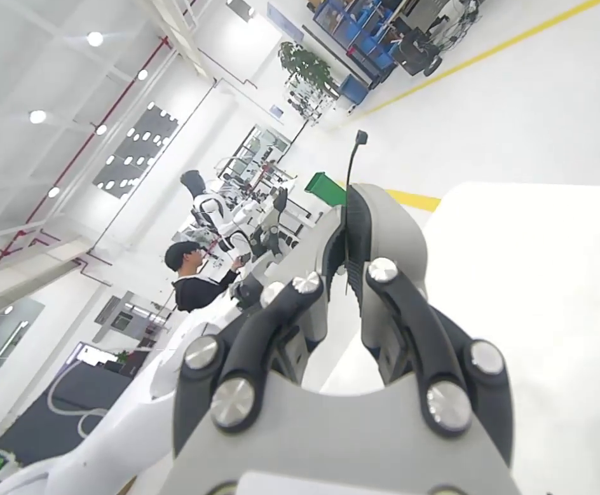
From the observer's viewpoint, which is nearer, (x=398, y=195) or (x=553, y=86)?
(x=553, y=86)

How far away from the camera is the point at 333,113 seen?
5.561m

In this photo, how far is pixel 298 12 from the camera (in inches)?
154.19

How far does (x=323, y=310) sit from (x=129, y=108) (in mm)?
7717

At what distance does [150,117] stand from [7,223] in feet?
10.162

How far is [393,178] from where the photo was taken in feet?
7.643

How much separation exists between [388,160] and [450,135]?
793 mm

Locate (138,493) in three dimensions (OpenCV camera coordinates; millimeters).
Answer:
(-1403, 2180, 3245)

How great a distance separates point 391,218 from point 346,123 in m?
5.293

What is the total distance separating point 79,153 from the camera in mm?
6349

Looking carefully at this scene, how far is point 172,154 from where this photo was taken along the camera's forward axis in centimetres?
657.1

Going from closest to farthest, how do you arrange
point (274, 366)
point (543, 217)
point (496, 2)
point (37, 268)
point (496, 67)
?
point (274, 366), point (543, 217), point (496, 67), point (496, 2), point (37, 268)

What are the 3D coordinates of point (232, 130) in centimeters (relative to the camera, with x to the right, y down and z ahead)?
(-153.4, -278.2, 659.9)

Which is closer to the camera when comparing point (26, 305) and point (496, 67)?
point (496, 67)

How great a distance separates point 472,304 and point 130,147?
299.03 inches

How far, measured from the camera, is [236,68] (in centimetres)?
625.0

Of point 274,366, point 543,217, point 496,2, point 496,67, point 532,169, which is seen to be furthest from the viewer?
point 496,2

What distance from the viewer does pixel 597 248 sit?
0.275 metres

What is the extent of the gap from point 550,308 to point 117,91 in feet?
25.289

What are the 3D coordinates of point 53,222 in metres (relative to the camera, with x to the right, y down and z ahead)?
(-4.898, -0.610, 6.605)

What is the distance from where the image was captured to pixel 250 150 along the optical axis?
6.368 meters

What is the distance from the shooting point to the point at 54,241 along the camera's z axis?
6702mm

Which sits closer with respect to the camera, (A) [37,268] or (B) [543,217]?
(B) [543,217]
